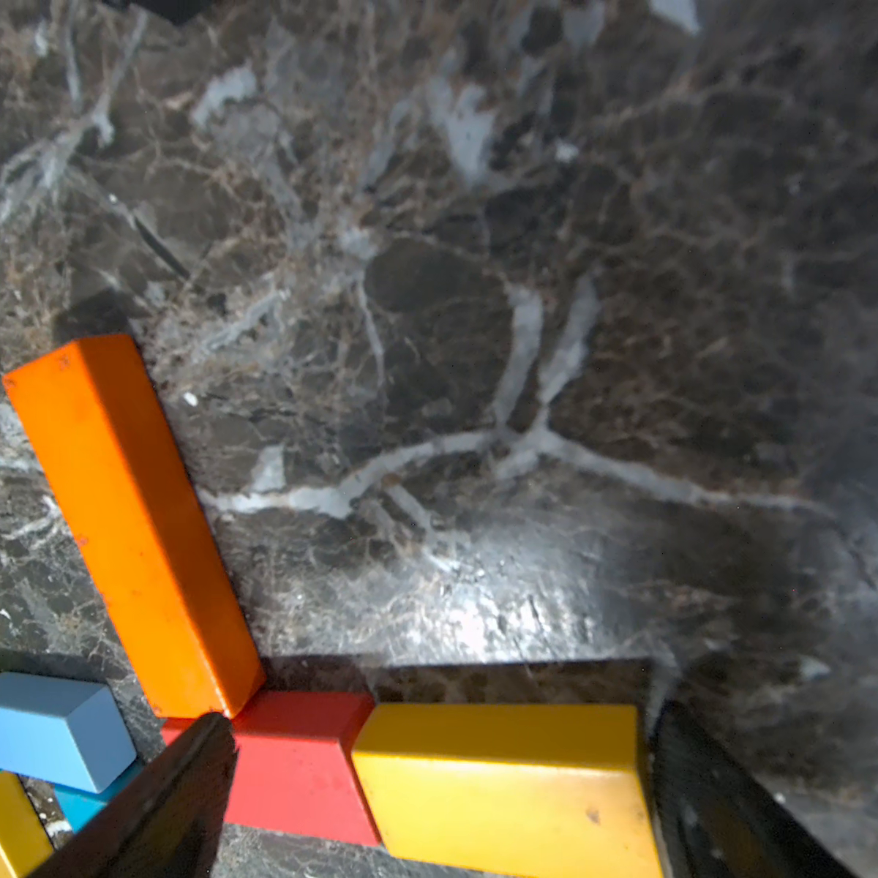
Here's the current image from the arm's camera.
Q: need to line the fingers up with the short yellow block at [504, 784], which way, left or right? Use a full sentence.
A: The side of the gripper that the short yellow block at [504, 784] is on is the right.
